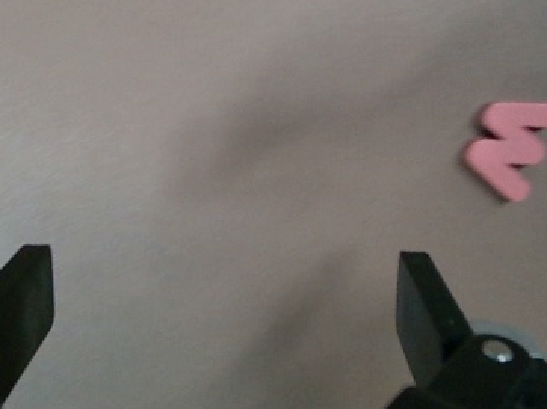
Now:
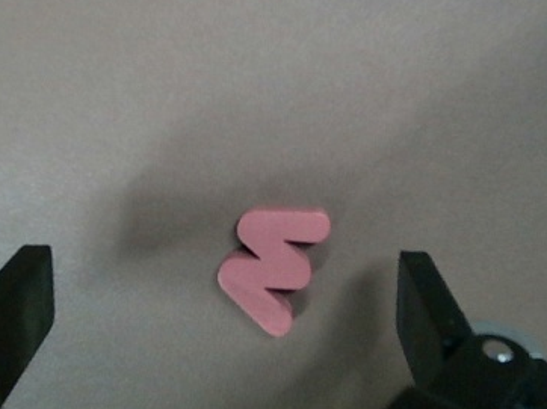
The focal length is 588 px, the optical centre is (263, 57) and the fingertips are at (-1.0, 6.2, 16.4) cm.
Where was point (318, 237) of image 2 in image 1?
out of view
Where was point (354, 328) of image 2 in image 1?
out of view
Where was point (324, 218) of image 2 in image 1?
out of view
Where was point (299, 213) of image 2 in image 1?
[533, 104]
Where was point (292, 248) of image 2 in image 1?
[529, 132]
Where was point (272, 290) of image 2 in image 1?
[511, 165]
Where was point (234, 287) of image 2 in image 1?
[479, 164]
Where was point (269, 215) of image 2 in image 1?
[508, 105]
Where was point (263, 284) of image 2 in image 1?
[504, 161]
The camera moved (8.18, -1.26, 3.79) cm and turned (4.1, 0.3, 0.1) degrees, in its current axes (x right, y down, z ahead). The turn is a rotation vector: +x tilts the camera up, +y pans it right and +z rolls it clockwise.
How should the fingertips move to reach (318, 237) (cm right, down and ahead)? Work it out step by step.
Same point in image 1: out of view, so can't triangulate
Depth by eye ≈ 15.8 cm
Right of the camera = (x − centre x) × depth / focal length = (318 − 263) × 15.8 / 588 = 1.5 cm
Down from the camera = (y − centre y) × depth / focal length = (237 − 57) × 15.8 / 588 = 4.8 cm
Offset = (right, down, depth) − fingertips = (1.5, 4.8, 15.8) − (-1.0, 6.2, 16.4) = (2.5, -1.4, -0.6) cm
Between the fingers? maybe
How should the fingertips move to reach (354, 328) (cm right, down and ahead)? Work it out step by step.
Same point in image 1: out of view, so can't triangulate
Depth by eye ≈ 16.3 cm
Right of the camera = (x − centre x) × depth / focal length = (354 − 263) × 16.3 / 588 = 2.5 cm
Down from the camera = (y − centre y) × depth / focal length = (328 − 57) × 16.3 / 588 = 7.5 cm
Offset = (right, down, depth) − fingertips = (2.5, 7.5, 16.3) − (-1.0, 6.2, 16.4) = (3.5, 1.3, -0.1) cm
Between the fingers? maybe
